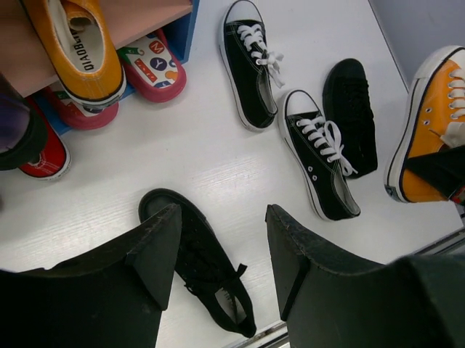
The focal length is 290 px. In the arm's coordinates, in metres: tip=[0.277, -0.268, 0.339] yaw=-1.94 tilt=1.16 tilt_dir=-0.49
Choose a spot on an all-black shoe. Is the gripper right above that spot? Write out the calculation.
All-black shoe: at (204, 266)
Where the gripper would land: (176, 237)
Error right in the image ~ 0.035 m
Error up in the image ~ -0.042 m
Image right, in the arm's axes = (cos(yaw), sin(yaw)) = (cos(-1.94), sin(-1.94)) = (-0.361, -0.933)
Image up, in the arm's axes = (-sin(yaw), cos(yaw)) = (0.933, -0.361)
Move = error right * image right + error up * image up = 0.035 * (-0.361, -0.933) + (-0.042) * (0.933, -0.361) = (-0.052, -0.017) m
Goal = tip + move = (0.277, -0.268) + (-0.052, -0.017) = (0.225, -0.285) m
Length of the move = sqrt((-0.052)**2 + (-0.017)**2) = 0.055 m
Lined up (within 0.02 m)? 0.055 >= 0.02, so no
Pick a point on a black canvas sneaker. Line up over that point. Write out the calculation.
Black canvas sneaker: at (312, 138)
Where the gripper would land: (176, 237)
Error right in the image ~ 0.214 m
Error up in the image ~ 0.164 m
Image right, in the arm's axes = (cos(yaw), sin(yaw)) = (cos(-1.94), sin(-1.94)) = (-0.361, -0.933)
Image up, in the arm's axes = (-sin(yaw), cos(yaw)) = (0.933, -0.361)
Move = error right * image right + error up * image up = 0.214 * (-0.361, -0.933) + 0.164 * (0.933, -0.361) = (0.076, -0.259) m
Goal = tip + move = (0.277, -0.268) + (0.076, -0.259) = (0.353, -0.527) m
Length of the move = sqrt(0.076**2 + (-0.259)**2) = 0.270 m
Already lined up (within 0.02 m)? 0.270 >= 0.02, so no
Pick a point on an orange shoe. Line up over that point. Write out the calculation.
Orange shoe: at (70, 27)
Where the gripper would land: (176, 237)
Error right in the image ~ -0.135 m
Error up in the image ~ 0.206 m
Image right, in the arm's axes = (cos(yaw), sin(yaw)) = (cos(-1.94), sin(-1.94)) = (-0.361, -0.933)
Image up, in the arm's axes = (-sin(yaw), cos(yaw)) = (0.933, -0.361)
Move = error right * image right + error up * image up = -0.135 * (-0.361, -0.933) + 0.206 * (0.933, -0.361) = (0.241, 0.052) m
Goal = tip + move = (0.277, -0.268) + (0.241, 0.052) = (0.518, -0.216) m
Length of the move = sqrt(0.241**2 + 0.052**2) = 0.247 m
Already lined up (within 0.02 m)? 0.247 >= 0.02, so no
